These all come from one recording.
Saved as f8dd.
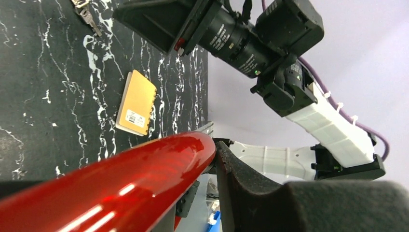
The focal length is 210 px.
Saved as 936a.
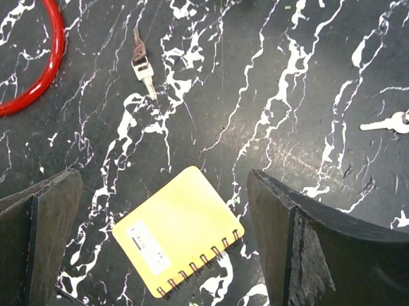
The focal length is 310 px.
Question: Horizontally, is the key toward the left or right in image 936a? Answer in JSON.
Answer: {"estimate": "right"}

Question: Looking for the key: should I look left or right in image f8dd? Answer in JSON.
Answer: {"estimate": "left"}

